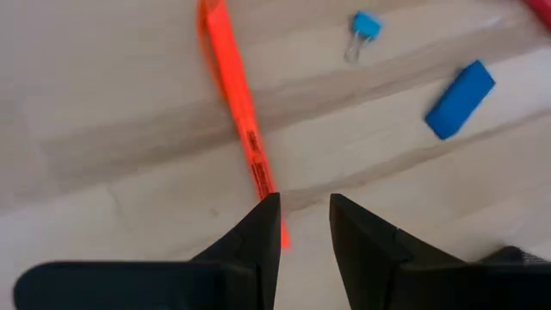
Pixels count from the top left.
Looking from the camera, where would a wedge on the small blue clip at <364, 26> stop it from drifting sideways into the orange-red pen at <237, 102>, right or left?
left
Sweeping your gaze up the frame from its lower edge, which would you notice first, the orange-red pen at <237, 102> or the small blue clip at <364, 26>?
the orange-red pen
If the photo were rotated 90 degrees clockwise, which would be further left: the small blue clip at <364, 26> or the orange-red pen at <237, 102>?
the orange-red pen
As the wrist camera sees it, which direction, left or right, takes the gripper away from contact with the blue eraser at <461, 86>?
left
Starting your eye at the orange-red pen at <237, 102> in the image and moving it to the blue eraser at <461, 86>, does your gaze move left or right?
right
